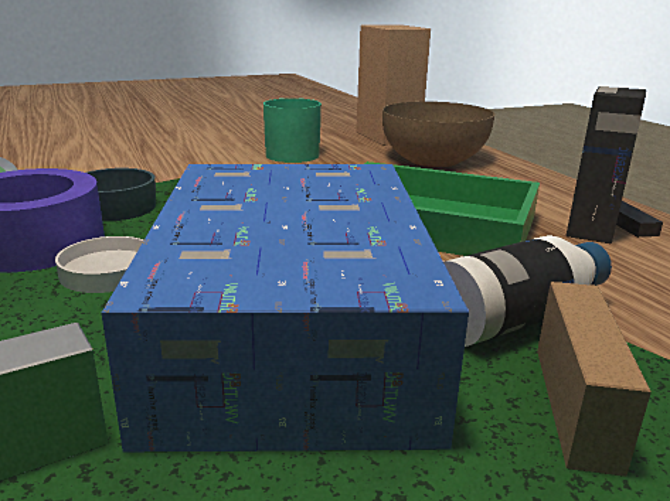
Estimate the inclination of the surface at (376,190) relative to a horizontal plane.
0°.
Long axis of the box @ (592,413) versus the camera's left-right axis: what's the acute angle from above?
81°.
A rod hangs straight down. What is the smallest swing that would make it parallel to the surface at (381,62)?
0°.
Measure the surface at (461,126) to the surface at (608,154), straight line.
209 mm.
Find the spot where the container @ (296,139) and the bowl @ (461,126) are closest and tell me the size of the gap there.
74 mm.
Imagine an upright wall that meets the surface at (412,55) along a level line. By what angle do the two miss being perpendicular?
90°.
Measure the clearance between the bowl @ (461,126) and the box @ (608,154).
162 mm.
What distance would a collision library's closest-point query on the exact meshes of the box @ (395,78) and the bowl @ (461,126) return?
23 mm.
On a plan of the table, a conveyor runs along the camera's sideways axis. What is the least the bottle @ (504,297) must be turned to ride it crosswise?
58°.
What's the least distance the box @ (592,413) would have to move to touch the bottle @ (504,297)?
9 mm.
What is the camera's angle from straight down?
67°.
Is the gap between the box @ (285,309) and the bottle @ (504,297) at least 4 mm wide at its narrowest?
Yes.
